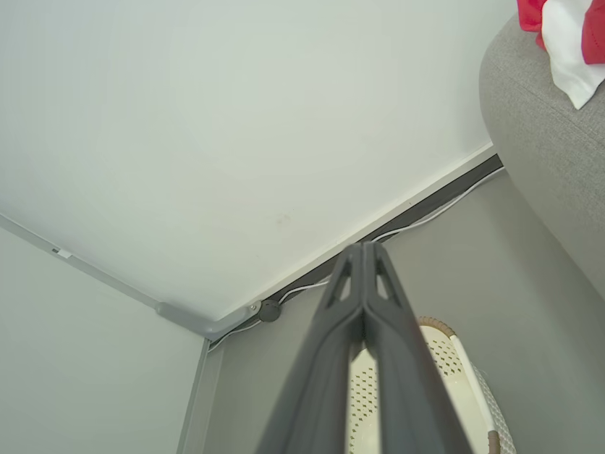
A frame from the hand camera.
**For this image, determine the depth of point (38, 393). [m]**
0.650 meters

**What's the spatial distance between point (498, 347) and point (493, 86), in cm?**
34.8 centimeters

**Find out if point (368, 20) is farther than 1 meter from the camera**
No

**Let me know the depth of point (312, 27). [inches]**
21.4 inches

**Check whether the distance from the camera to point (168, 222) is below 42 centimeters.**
No

